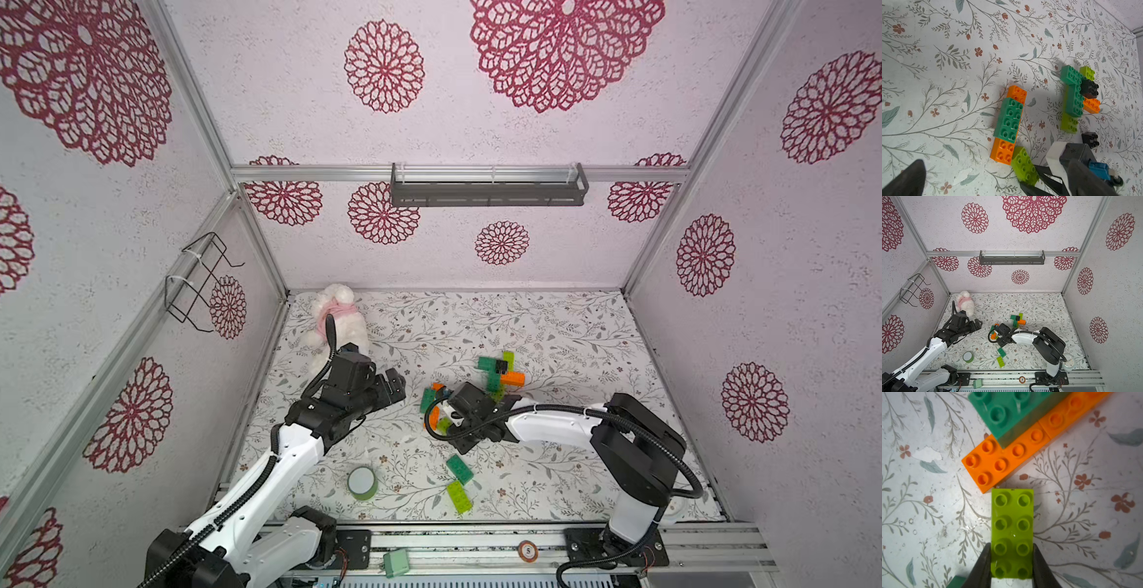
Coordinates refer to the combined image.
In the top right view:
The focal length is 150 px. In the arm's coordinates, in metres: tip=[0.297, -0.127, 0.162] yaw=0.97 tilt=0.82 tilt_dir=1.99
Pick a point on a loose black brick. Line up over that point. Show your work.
Loose black brick: pixel (1090, 138)
Spot straight below the gripper: (949, 136)
Gap right in the image ≈ 0.338 m
Gap up in the image ≈ -0.024 m
Image right, in the arm's axes = (cos(yaw), sin(yaw)) = (cos(0.97), sin(0.97)) = (0.565, 0.825)
Image up, in the arm's axes = (-sin(yaw), cos(yaw)) = (-0.825, 0.565)
Move = gap right × image right + gap up × image up = 0.338 × (0.565, 0.825) + (-0.024) × (-0.825, 0.565) = (0.211, 0.265) m
New position = tip + move = (0.297, -0.127) + (0.211, 0.265) = (0.508, 0.138) m
Distance to move = √(0.211² + 0.265²) = 0.339 m
Already lined up (within 0.02 m)? 0.339 ≥ 0.02, so no
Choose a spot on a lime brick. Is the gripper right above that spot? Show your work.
Lime brick: pixel (1024, 166)
Spot straight below the gripper: (949, 136)
Gap right in the image ≈ 0.124 m
Gap up in the image ≈ -0.051 m
Image right, in the arm's axes = (cos(yaw), sin(yaw)) = (cos(0.97), sin(0.97)) = (0.565, 0.825)
Image up, in the arm's axes = (-sin(yaw), cos(yaw)) = (-0.825, 0.565)
Move = gap right × image right + gap up × image up = 0.124 × (0.565, 0.825) + (-0.051) × (-0.825, 0.565) = (0.112, 0.073) m
New position = tip + move = (0.297, -0.127) + (0.112, 0.073) = (0.409, -0.054) m
Distance to move = √(0.112² + 0.073²) = 0.134 m
Lined up (within 0.02 m)? 0.134 ≥ 0.02, so no
